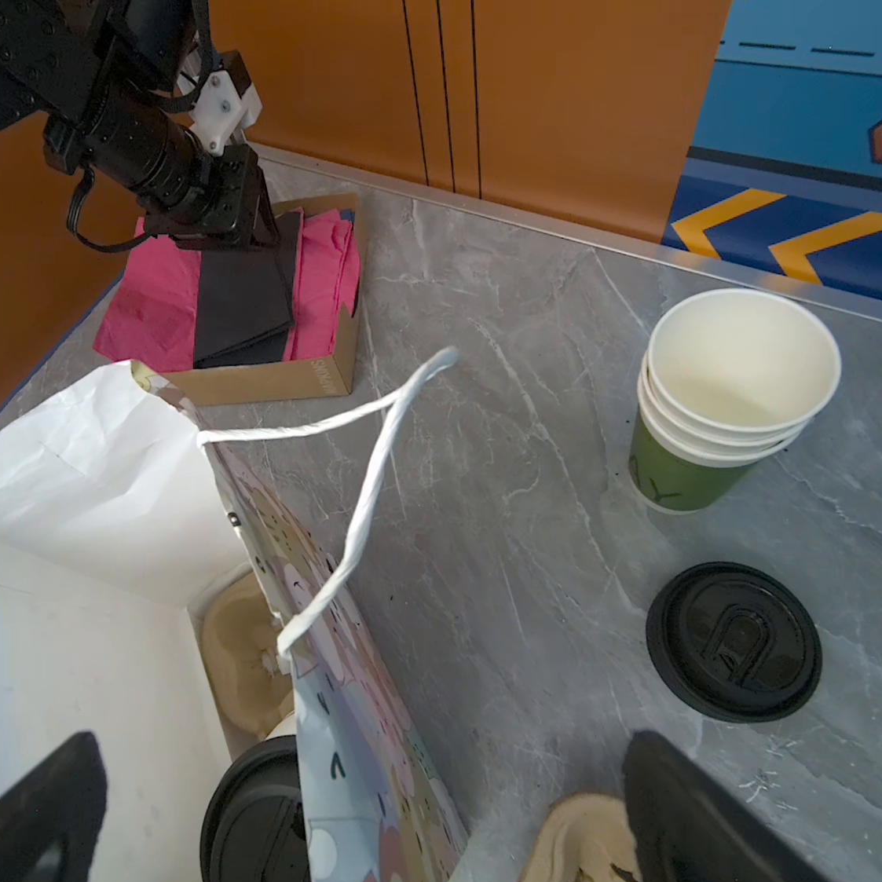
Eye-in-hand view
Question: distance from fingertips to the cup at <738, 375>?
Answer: approximately 12.3 inches

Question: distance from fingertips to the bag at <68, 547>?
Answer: approximately 9.5 inches

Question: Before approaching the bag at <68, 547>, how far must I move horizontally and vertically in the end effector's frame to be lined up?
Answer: left: 6.2 inches / down: 3.0 inches

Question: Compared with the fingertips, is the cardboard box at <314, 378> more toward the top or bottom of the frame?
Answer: top

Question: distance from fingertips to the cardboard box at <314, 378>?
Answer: approximately 16.5 inches

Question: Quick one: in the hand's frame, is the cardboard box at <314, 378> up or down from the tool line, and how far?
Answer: down: 2.7 inches

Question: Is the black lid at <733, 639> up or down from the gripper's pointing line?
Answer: down

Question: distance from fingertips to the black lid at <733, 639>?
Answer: approximately 12.7 inches

